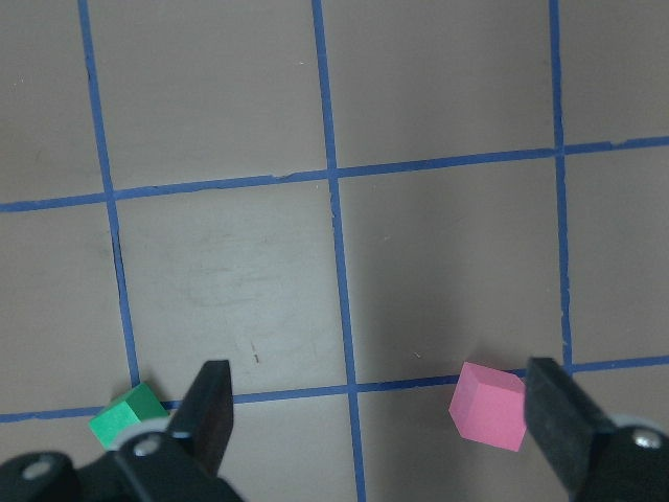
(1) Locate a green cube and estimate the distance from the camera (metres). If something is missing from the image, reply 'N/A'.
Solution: column 125, row 414, 0.494 m
